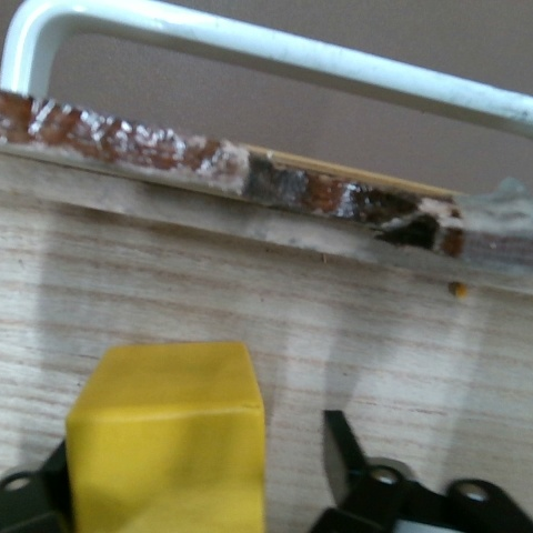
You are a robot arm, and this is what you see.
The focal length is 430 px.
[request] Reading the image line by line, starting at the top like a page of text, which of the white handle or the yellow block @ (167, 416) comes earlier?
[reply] the white handle
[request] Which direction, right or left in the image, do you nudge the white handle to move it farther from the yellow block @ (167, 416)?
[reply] left
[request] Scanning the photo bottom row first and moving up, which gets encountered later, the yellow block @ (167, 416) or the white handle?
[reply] the white handle
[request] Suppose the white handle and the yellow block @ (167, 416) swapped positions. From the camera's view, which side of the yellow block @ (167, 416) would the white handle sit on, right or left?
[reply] right
